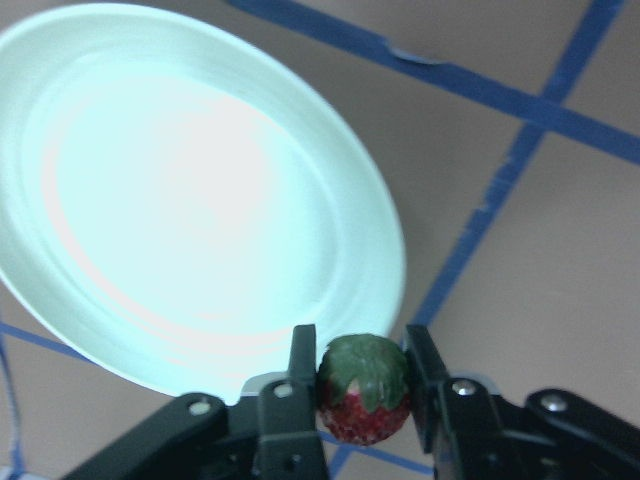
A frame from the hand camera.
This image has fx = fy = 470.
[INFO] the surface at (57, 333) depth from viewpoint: 25 centimeters
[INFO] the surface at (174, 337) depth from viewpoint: 26 centimeters
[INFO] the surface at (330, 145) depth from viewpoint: 18 centimeters
